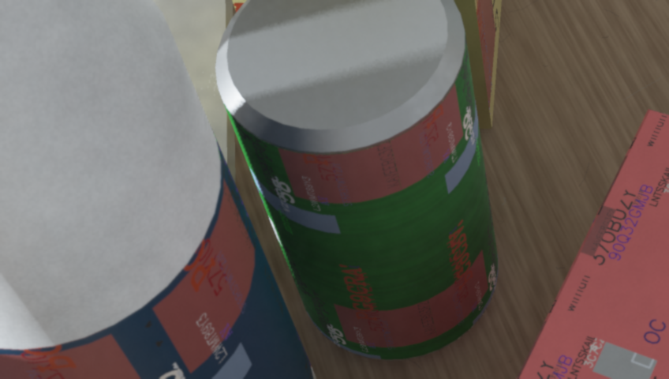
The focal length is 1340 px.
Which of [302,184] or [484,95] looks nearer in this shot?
[302,184]

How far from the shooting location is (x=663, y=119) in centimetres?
36.9

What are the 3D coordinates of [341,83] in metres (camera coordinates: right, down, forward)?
(0.002, -0.027, 0.338)

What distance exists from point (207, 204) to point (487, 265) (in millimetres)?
151

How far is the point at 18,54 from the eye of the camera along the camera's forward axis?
0.23 m

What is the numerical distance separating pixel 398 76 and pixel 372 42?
0.01m

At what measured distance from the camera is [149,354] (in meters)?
0.29

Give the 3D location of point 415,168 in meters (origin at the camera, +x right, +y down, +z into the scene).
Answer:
(0.021, -0.005, 0.345)

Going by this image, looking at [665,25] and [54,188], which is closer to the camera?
[54,188]

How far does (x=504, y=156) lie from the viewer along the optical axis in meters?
0.47

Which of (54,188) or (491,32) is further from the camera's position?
(491,32)

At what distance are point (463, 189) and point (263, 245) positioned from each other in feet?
0.36

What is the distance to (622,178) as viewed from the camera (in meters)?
0.36

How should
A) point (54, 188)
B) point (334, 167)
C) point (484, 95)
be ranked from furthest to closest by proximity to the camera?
point (484, 95) → point (334, 167) → point (54, 188)

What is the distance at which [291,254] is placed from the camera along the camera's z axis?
0.39 m

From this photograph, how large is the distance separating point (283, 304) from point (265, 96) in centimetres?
5.6

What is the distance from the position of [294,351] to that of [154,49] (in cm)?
12.3

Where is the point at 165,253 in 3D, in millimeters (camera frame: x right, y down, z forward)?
(-34, 13, 273)

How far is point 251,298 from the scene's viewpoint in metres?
0.32

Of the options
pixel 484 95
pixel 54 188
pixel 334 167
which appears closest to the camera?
pixel 54 188

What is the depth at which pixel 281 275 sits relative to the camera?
45.4 centimetres

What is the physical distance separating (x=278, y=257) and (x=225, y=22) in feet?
0.33

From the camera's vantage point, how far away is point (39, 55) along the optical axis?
235 mm
